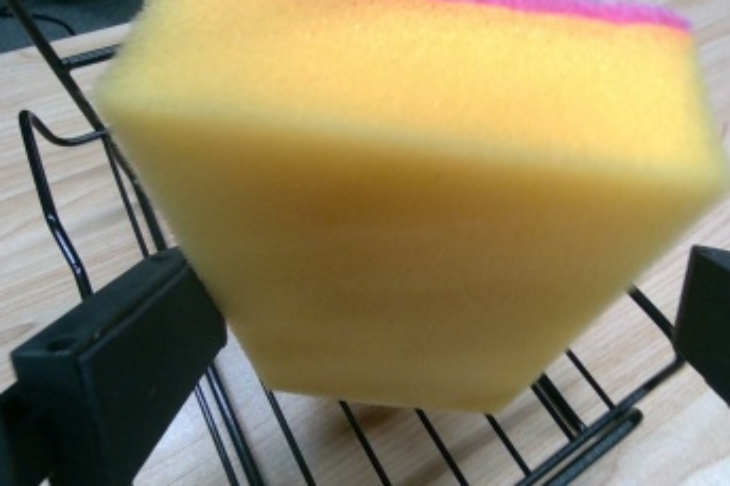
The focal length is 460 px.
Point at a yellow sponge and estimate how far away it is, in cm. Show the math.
Pixel: (419, 200)
Endpoints: (142, 175), (701, 210)
Apparent size = √((701 − 142)² + (210 − 175)²) = 560 px
Actual size ≈ 6.5 cm
Depth = focal length × actual size / apparent size = 460 × 6.5 / 560 = 5.3 cm
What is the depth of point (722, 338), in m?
0.078
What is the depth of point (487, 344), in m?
0.091
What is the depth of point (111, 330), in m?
0.060
